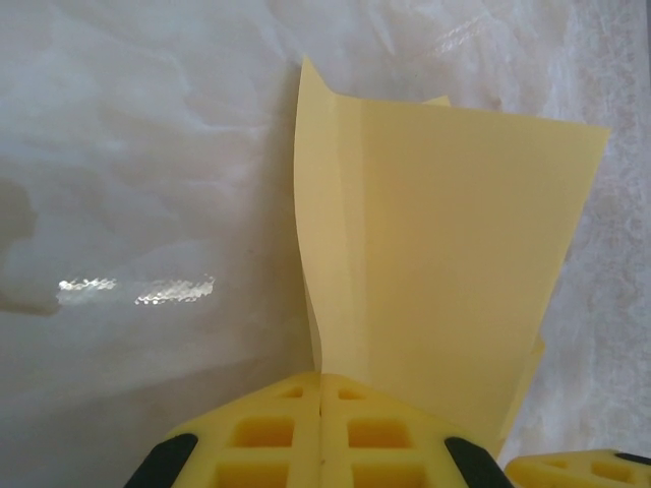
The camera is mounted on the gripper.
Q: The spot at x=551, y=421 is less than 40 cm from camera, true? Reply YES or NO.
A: YES.
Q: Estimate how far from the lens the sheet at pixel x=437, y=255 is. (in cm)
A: About 12.3 cm from the camera.
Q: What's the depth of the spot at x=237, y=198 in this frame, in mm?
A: 102 mm from the camera.
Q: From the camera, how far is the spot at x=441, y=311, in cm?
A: 12.3 cm.
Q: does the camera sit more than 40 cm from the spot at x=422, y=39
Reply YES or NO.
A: NO.
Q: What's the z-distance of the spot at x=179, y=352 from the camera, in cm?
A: I'd estimate 9.0 cm.
